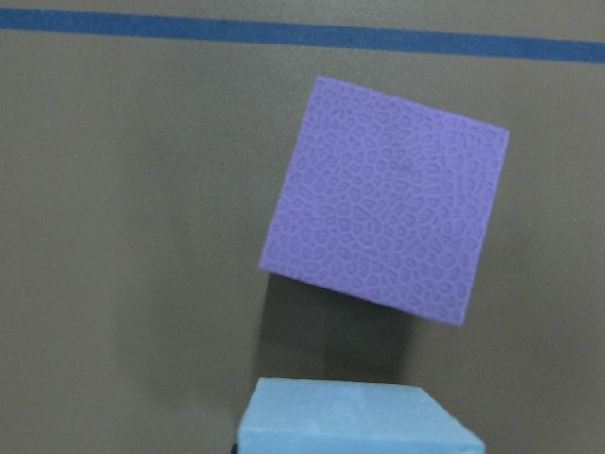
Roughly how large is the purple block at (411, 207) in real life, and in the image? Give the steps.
Actual span ~ 6.0 cm
Endpoints: (288, 171), (486, 229)
Apparent span = sqrt((486 - 288)**2 + (229 - 171)**2) = 206 px
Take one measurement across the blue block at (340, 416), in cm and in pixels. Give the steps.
Actual span ~ 6.0 cm
Endpoints: (243, 416), (453, 416)
Apparent span = 453 - 243 = 210 px
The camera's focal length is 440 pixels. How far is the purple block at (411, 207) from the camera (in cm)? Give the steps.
Distance from the camera = focal length * actual span / apparent span = 440 * 6.0 / 206 = 12.8 cm
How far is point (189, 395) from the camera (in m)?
0.181
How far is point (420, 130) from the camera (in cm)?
12.9
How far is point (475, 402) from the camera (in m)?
0.182
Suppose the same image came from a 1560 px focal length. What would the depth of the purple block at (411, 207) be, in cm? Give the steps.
Distance from the camera = focal length * actual span / apparent span = 1560 * 6.0 / 206 = 45.4 cm
